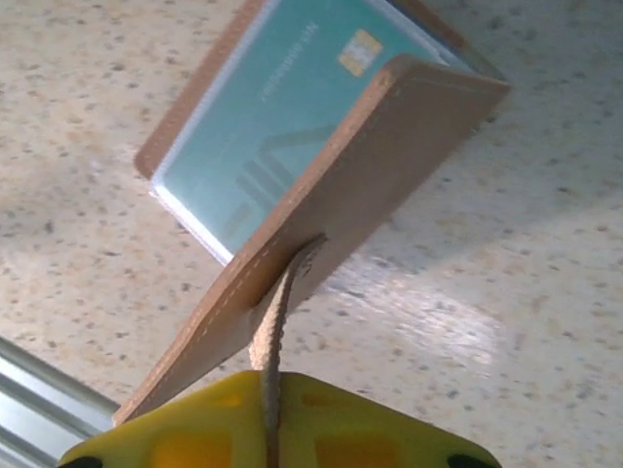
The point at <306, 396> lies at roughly 3 inches from the camera.
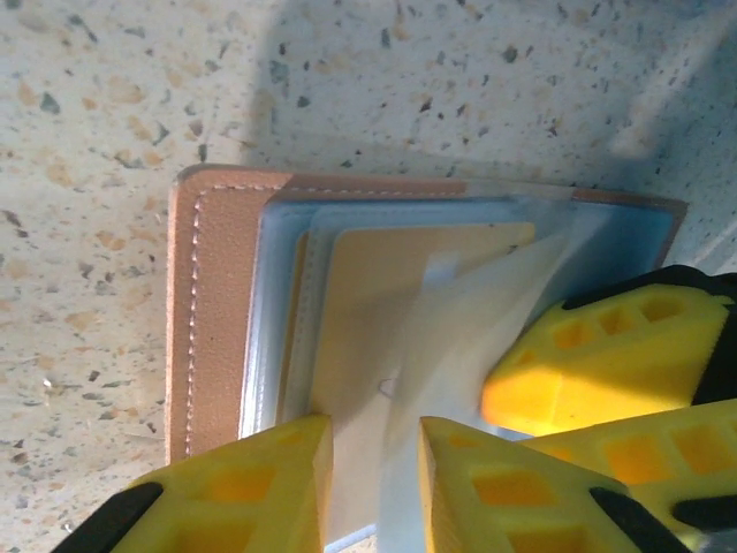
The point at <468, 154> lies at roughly 4 inches from the camera.
